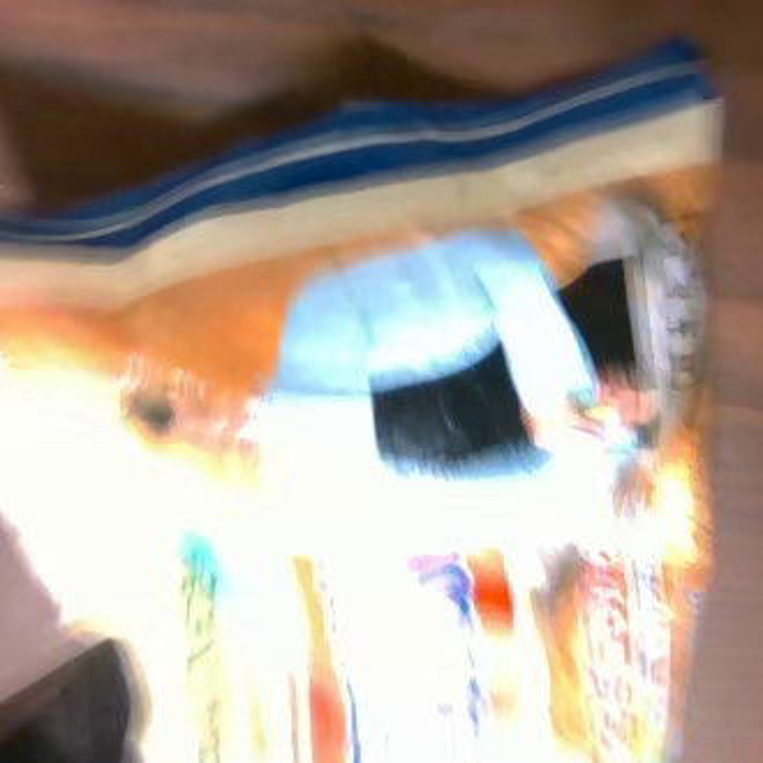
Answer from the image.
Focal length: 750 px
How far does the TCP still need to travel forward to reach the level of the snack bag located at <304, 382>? Around 3.9 cm forward.
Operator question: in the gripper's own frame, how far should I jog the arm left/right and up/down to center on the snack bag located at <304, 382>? Go 2.7 cm left and 2.6 cm up.
